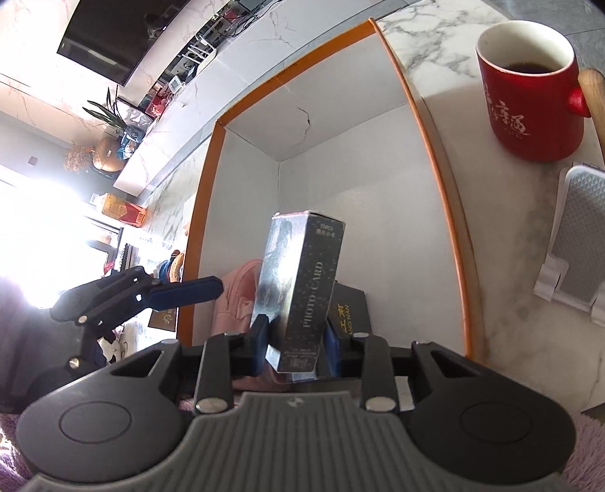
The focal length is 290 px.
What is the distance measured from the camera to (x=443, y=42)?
0.274m

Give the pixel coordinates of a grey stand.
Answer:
(582, 225)

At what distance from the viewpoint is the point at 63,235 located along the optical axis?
2.179 meters

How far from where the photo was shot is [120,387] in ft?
0.179

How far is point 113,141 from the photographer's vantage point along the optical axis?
208.4cm

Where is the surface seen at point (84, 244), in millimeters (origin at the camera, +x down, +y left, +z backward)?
(-31, 2277, -2376)

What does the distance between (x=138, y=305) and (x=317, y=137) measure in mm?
274

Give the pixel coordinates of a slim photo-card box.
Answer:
(302, 287)

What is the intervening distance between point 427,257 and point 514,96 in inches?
5.76

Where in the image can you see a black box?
[348, 310]

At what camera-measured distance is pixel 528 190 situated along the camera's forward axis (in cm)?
17.6

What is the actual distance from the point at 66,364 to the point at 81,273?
9.950 ft

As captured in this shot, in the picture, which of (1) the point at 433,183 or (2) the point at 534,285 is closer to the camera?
(2) the point at 534,285

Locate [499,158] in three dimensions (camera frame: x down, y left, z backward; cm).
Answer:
(-7.8, -17.2, -20.0)

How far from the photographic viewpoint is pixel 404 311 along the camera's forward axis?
0.721 feet

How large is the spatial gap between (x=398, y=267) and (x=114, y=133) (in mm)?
2767

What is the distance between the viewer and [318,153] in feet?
1.126

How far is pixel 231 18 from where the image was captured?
4.576 ft

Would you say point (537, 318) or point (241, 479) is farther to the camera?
point (537, 318)

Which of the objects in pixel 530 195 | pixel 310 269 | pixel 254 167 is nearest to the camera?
pixel 310 269
